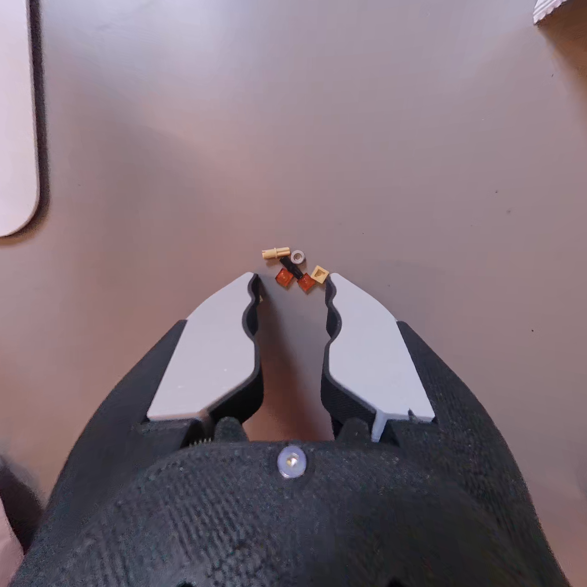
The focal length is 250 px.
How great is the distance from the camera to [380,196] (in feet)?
0.458

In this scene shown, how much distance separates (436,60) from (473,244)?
9.9 cm

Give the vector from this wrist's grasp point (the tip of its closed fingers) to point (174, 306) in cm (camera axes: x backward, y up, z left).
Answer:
(-0.4, -1.7, 7.1)

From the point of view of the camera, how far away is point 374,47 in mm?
123

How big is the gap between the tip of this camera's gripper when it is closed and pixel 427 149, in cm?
10.2

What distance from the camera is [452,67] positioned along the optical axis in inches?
4.99

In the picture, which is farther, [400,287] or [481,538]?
[400,287]

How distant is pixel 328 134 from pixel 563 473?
0.983 feet

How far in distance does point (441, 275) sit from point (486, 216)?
41 millimetres

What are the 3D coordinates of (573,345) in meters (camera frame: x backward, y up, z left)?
(-0.166, -0.035, -0.189)

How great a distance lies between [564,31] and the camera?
0.125 metres

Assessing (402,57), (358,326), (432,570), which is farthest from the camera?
(402,57)

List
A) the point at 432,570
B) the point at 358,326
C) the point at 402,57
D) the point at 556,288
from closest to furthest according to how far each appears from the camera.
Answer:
the point at 432,570 < the point at 358,326 < the point at 402,57 < the point at 556,288

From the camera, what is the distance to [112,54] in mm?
119

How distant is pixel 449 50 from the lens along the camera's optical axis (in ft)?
0.410

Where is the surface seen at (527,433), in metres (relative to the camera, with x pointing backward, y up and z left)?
(-0.181, -0.103, -0.171)

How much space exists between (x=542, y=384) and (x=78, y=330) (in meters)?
0.306

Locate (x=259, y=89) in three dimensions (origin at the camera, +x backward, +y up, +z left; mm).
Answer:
(-125, 104, 17)

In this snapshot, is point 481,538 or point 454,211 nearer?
point 481,538

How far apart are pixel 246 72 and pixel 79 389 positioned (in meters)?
0.207

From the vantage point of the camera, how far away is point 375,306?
101 millimetres

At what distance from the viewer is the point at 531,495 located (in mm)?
194

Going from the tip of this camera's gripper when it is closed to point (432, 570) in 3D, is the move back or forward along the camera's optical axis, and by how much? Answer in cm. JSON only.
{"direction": "back", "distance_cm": 10.7}

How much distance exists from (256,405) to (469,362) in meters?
0.158

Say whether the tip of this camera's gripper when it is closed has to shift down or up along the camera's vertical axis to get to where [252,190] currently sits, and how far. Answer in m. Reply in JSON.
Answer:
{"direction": "up", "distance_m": 0.047}

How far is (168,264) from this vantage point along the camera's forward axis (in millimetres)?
142

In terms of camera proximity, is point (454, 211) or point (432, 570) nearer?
point (432, 570)
